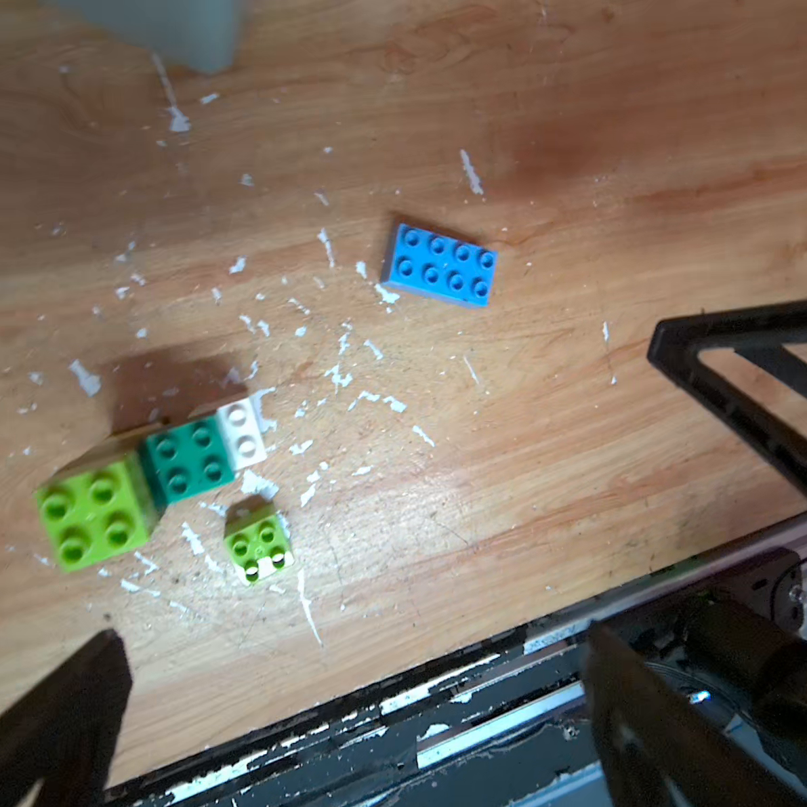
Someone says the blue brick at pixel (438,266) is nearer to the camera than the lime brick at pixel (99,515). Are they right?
no
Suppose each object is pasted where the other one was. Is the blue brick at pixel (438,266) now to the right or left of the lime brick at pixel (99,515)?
left
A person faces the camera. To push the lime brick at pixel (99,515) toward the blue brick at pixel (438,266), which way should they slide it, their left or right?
left
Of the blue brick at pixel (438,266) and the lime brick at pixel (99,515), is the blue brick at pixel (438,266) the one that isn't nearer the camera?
yes
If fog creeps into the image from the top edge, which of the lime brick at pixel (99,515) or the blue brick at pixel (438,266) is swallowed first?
the blue brick
